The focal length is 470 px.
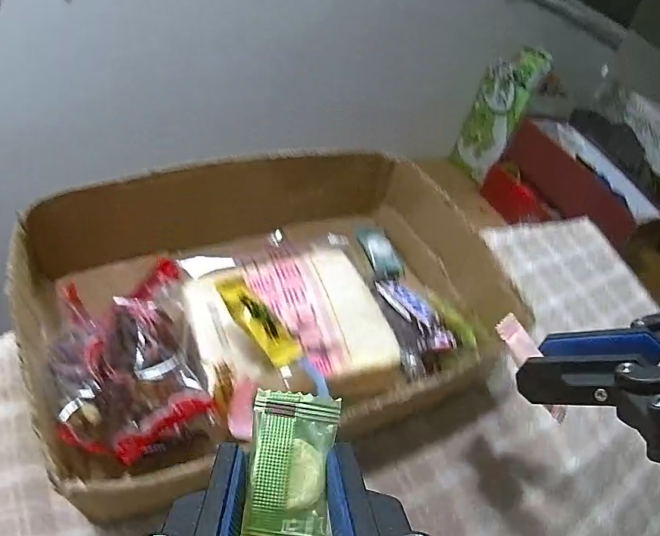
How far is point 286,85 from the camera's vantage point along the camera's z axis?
0.686 metres

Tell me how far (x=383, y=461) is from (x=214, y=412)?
0.102 m

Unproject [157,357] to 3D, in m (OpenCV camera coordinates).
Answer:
(-0.069, 0.035, 0.176)

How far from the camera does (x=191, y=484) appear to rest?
0.520 ft

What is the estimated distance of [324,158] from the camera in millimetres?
313

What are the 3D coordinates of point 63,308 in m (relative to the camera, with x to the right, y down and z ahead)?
(-0.157, 0.020, 0.243)

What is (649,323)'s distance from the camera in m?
0.164

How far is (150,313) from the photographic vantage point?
19.0 cm

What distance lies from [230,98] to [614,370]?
63.6 centimetres

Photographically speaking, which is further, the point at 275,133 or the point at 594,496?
the point at 275,133

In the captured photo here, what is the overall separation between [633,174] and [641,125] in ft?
0.732

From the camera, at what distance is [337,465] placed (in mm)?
106

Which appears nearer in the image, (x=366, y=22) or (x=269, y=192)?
(x=269, y=192)

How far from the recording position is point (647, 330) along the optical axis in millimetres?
161

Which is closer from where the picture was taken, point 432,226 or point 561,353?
point 561,353

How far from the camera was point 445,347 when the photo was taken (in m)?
0.260

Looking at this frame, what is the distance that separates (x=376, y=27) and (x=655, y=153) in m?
0.870
